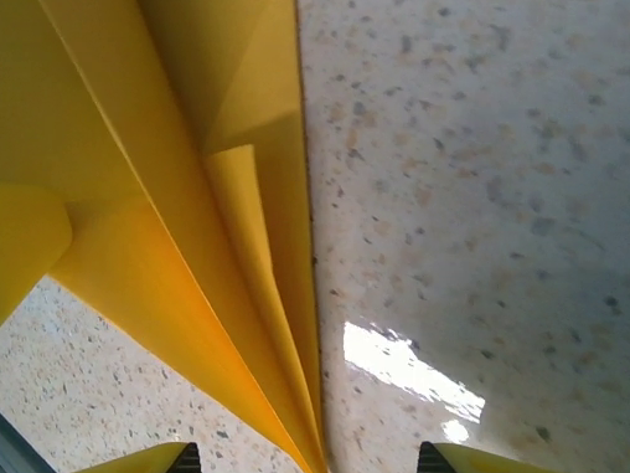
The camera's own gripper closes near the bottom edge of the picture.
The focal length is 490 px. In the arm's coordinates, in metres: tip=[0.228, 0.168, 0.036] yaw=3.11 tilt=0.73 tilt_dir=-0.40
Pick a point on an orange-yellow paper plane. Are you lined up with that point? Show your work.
Orange-yellow paper plane: pixel (144, 101)
Going straight down, the gripper lands at: (390, 408)
Offset right in the picture ≈ -0.059 m
Offset up in the picture ≈ 0.073 m
Picture right, in the arm's axes = (cos(yaw), sin(yaw)) = (cos(3.11), sin(3.11)) = (-1.000, 0.032)
Picture up, in the arm's axes = (-sin(yaw), cos(yaw)) = (-0.032, -1.000)
Move = offset right × picture right + offset up × picture up = -0.059 × (-1.000, 0.032) + 0.073 × (-0.032, -1.000) = (0.057, -0.075) m
New position = tip + move = (0.228, 0.168) + (0.057, -0.075) = (0.285, 0.093) m
Length of the move = √(0.057² + (-0.075)²) = 0.094 m
Lined up (within 0.02 m)? 0.094 ≥ 0.02, so no
